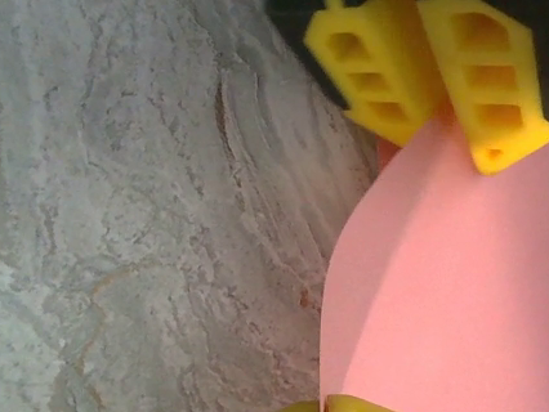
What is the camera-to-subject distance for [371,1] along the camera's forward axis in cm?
10.3

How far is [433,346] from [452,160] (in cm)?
4.9

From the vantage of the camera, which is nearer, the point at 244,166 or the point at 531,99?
the point at 531,99

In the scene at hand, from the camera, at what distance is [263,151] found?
0.146 metres

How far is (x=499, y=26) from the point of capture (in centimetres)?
8.9

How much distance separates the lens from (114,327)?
0.119 m

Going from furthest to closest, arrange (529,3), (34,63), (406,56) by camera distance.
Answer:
1. (34,63)
2. (406,56)
3. (529,3)

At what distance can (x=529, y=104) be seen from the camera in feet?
0.320

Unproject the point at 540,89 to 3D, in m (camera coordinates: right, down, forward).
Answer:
(0.051, -0.022, 0.092)

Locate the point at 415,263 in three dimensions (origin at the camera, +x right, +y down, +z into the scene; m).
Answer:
(0.035, 0.014, 0.121)

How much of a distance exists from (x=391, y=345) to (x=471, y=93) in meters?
0.061

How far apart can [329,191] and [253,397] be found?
0.061 meters

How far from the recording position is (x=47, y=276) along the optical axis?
119 mm

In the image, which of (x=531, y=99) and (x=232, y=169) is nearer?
(x=531, y=99)

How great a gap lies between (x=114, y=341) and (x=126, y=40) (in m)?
0.081

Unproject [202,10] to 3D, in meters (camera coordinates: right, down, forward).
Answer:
(-0.021, -0.058, 0.155)

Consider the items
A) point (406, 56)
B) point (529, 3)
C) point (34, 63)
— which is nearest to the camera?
point (529, 3)

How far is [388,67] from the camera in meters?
0.112

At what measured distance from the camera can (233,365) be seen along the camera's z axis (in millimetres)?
124

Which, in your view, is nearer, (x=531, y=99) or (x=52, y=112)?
(x=531, y=99)

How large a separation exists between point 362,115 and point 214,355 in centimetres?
7.3

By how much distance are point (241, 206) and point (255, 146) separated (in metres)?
0.019

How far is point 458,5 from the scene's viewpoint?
0.278ft
